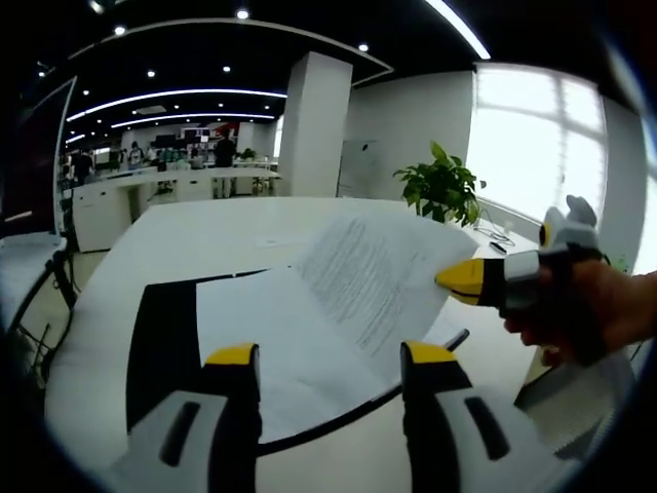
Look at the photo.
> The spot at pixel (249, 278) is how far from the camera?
~0.370 m
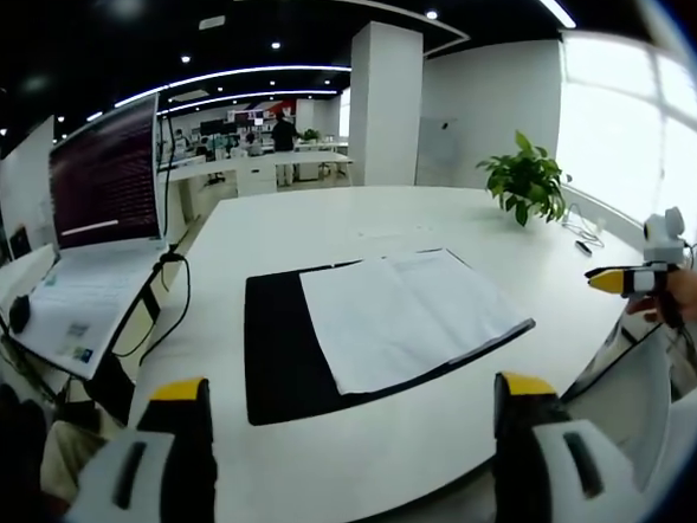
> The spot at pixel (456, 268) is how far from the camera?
~0.515 m
